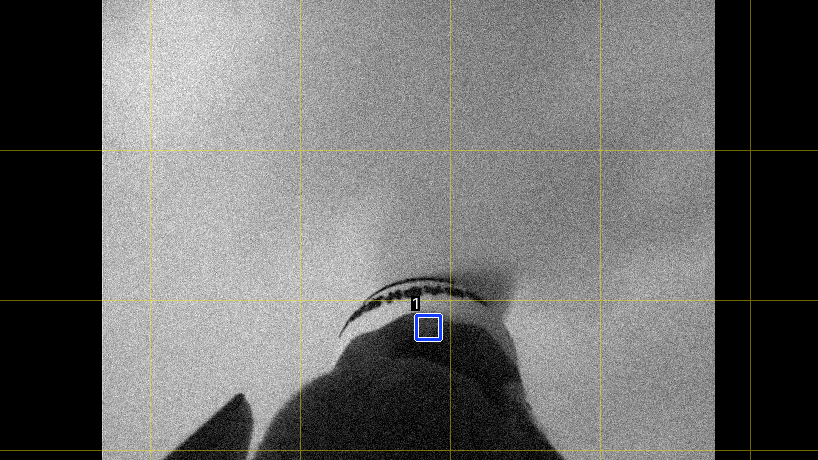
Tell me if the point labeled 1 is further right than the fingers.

yes

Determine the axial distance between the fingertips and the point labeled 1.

about 24 millimetres

